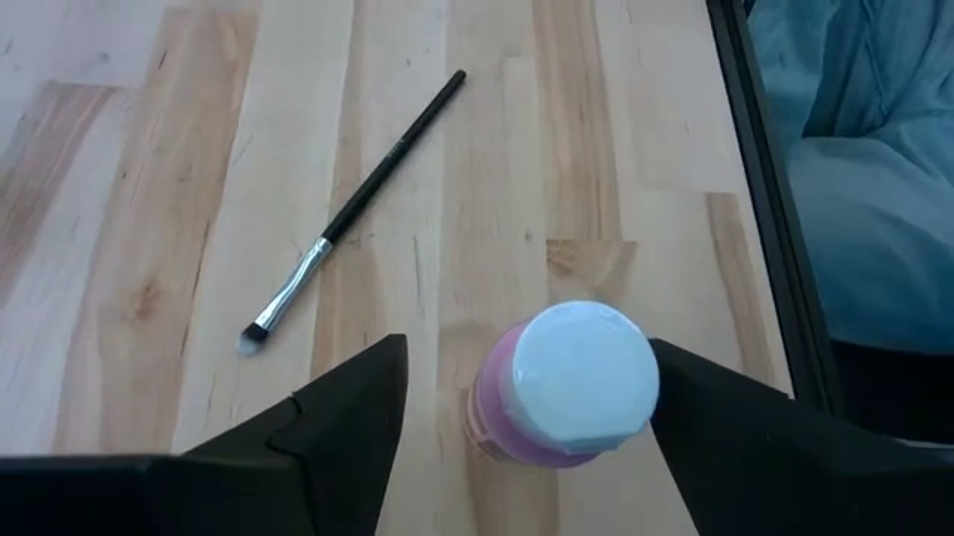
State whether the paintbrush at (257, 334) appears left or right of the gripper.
left
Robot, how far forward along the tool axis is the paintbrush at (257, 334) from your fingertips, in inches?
2.3 inches
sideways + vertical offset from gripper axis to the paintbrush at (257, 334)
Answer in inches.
left: 3.6 inches / down: 1.0 inches
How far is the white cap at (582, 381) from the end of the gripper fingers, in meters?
0.029 meters
